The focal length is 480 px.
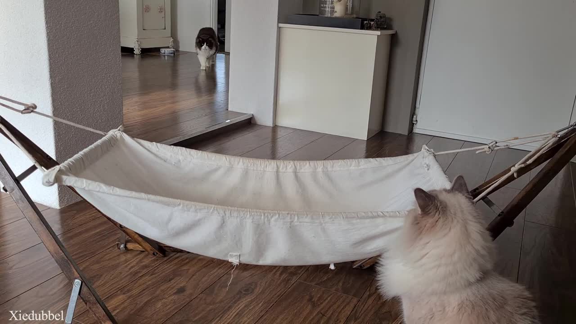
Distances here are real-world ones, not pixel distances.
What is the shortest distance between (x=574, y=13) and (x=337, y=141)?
1743 mm

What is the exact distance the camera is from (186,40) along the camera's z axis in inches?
281

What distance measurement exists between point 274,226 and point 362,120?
2203mm

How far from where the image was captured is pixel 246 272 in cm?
175

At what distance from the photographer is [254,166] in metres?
1.82

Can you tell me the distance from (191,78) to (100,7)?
2894mm

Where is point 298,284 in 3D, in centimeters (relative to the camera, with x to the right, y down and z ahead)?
(4, 43, 170)

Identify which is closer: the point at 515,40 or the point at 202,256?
the point at 202,256

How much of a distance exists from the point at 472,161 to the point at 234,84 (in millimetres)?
1838

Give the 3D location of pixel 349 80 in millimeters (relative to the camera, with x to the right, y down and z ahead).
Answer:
(433, -576, 3377)

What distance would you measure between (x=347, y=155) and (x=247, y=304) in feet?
5.55

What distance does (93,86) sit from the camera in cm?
218

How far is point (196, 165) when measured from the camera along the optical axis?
1812 millimetres

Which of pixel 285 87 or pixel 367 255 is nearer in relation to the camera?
pixel 367 255

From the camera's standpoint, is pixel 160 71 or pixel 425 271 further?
pixel 160 71

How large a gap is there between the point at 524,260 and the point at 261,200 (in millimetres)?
1080

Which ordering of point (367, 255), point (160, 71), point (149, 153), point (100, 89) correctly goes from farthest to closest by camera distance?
point (160, 71) → point (100, 89) → point (149, 153) → point (367, 255)

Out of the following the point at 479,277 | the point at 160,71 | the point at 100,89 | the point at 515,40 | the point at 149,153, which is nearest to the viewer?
the point at 479,277

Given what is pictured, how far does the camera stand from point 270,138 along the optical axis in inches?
132

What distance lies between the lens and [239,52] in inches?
144

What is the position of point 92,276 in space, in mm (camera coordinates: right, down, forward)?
(-669, 394, 1641)

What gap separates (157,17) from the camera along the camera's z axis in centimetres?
671

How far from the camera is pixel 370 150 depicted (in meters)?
3.24
